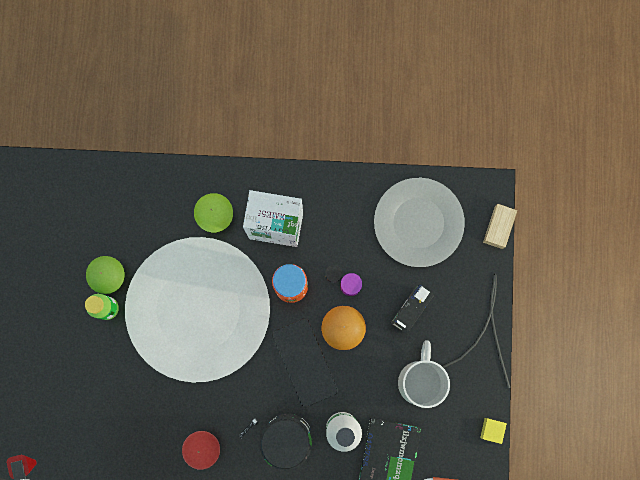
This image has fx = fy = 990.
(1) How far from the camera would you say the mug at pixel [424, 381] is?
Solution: ~6.0 feet
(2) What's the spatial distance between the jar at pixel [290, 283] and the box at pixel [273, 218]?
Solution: ~0.4 feet
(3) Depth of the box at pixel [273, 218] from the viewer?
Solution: ~5.6 feet
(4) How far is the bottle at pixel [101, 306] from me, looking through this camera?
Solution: ~5.7 feet
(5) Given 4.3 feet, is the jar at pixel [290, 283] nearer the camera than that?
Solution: no
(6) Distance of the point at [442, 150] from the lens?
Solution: ~8.4 feet
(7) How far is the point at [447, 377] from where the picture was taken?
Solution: ~5.6 feet
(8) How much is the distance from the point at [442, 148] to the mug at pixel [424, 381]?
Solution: ~3.0 feet
